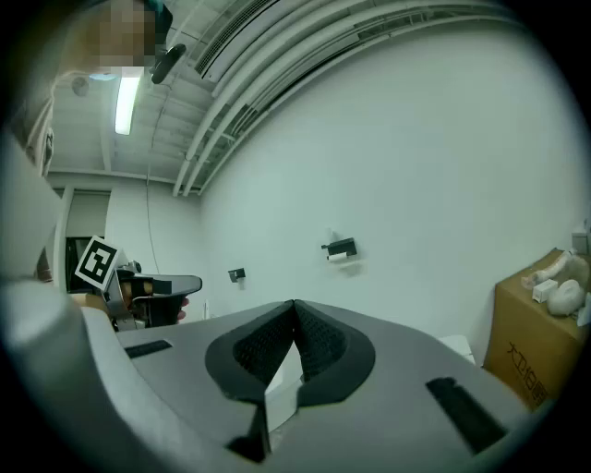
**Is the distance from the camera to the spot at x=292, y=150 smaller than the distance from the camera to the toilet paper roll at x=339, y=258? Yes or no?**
No.

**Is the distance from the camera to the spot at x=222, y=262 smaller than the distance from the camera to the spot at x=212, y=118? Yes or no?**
No.

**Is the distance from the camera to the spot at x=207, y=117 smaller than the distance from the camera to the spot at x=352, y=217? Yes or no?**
No.

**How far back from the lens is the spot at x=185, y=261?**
Approx. 178.0 centimeters.

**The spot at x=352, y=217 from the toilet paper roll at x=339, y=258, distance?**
Approx. 25.4 centimeters.

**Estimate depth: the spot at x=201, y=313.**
Approx. 170.8 centimeters.

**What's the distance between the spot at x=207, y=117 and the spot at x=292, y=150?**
Approx. 98.0 centimeters.

